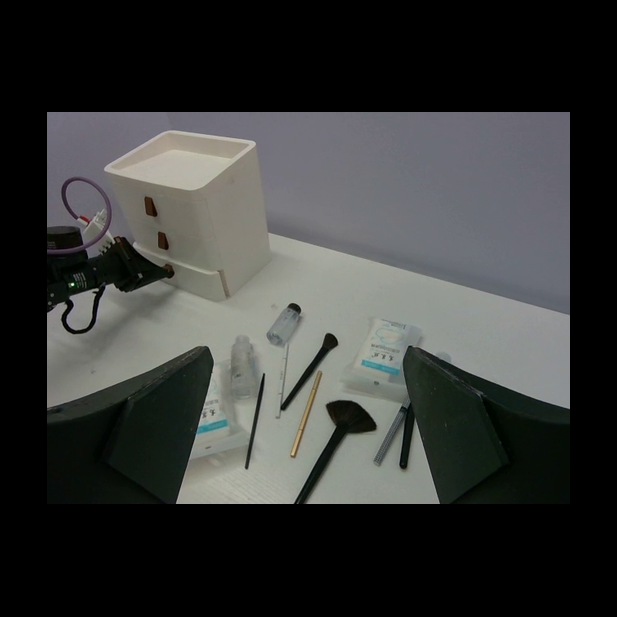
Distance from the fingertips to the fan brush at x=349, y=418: 37 centimetres.
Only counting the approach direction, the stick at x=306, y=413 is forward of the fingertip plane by 12 centimetres.
